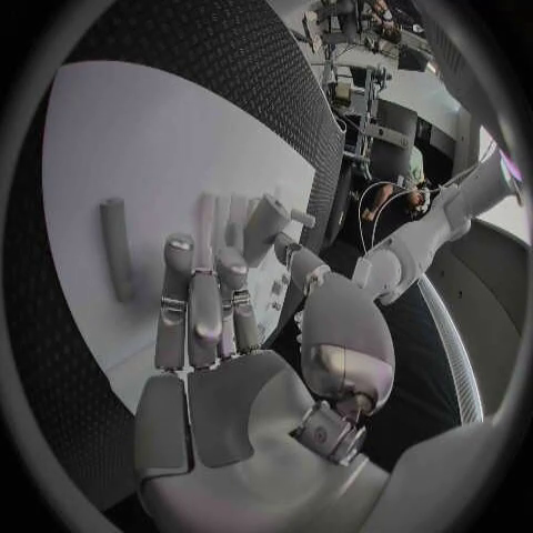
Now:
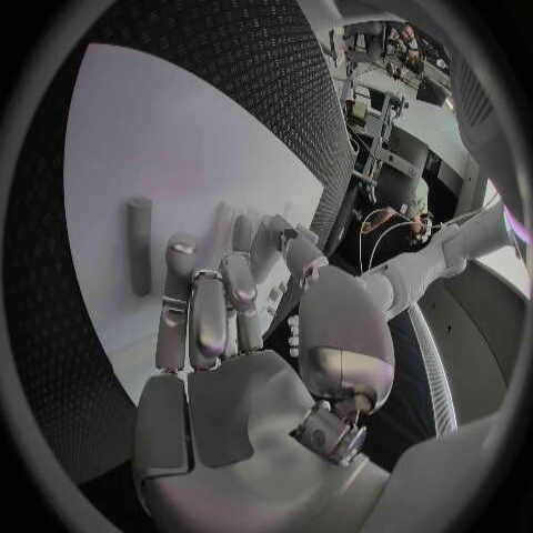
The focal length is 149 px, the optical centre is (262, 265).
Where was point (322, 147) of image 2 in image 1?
[309, 131]
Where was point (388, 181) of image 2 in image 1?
[380, 155]
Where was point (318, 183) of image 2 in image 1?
[309, 167]
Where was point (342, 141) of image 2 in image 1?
[329, 123]
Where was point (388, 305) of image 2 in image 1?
[396, 281]
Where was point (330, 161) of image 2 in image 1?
[318, 144]
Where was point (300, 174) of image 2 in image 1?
[289, 159]
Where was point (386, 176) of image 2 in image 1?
[379, 150]
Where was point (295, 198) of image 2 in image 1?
[287, 183]
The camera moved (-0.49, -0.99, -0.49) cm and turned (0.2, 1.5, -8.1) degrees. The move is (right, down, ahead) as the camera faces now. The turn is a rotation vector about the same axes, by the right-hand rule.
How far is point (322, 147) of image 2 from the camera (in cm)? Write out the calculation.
Match in image 1: (309, 131)
Lens distortion: too large to triangulate
Depth ≈ 22.8 cm
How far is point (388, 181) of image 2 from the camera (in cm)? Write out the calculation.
Match in image 1: (380, 155)
Lens distortion: too large to triangulate
Depth ≈ 84.1 cm
